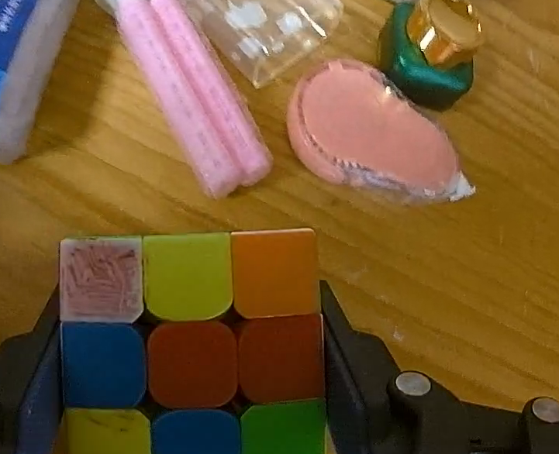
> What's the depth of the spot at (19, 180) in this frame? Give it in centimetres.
16.1cm
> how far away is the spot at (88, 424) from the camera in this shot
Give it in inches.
3.4in
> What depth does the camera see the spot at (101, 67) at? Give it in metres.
0.177m
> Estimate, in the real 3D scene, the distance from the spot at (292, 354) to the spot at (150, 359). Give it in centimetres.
2.8cm
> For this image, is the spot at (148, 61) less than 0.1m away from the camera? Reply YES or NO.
NO
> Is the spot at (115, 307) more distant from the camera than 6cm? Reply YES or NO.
YES
